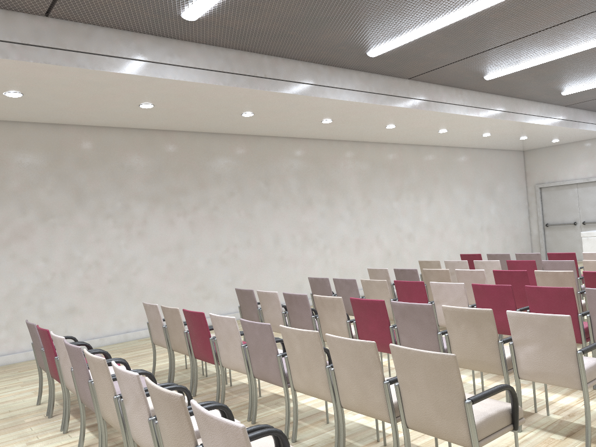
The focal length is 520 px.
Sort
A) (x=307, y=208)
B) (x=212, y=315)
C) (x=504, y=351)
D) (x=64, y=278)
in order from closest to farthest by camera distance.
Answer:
(x=504, y=351), (x=212, y=315), (x=64, y=278), (x=307, y=208)

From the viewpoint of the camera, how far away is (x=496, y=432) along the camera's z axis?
2.80m

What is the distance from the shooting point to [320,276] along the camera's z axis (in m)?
11.0

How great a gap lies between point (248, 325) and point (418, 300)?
2.55m

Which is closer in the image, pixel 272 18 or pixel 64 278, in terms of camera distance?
pixel 272 18

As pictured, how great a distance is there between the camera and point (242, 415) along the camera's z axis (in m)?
4.51

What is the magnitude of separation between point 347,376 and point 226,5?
407 cm

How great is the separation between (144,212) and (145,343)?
217cm

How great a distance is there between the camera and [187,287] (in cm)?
911

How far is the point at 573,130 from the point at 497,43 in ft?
22.2

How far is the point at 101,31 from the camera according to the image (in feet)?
18.7

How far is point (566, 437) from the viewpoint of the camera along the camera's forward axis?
358 centimetres

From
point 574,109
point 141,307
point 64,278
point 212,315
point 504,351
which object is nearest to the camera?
point 504,351

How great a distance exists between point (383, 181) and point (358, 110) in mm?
3866

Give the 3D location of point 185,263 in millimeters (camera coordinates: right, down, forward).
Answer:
(-1989, 706, 9118)

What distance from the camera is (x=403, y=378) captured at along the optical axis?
2.93 m

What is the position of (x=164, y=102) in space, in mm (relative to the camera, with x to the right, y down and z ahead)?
(-1857, -1693, 7175)

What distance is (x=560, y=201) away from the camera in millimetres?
15493

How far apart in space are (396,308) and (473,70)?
5597 mm

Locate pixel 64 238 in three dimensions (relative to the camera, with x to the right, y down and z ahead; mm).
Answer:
(-3592, 221, 7933)

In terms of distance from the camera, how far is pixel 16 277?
295 inches

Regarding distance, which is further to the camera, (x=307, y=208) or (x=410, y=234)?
(x=410, y=234)

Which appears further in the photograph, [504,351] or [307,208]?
[307,208]
